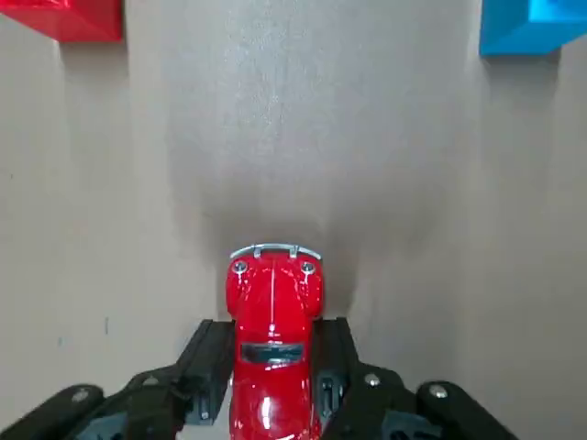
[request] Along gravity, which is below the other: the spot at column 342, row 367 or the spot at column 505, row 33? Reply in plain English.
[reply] The spot at column 505, row 33 is lower.
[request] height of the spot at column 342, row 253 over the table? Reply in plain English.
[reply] It's 0.000 metres up.
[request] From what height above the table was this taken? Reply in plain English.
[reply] It's 0.176 metres up.
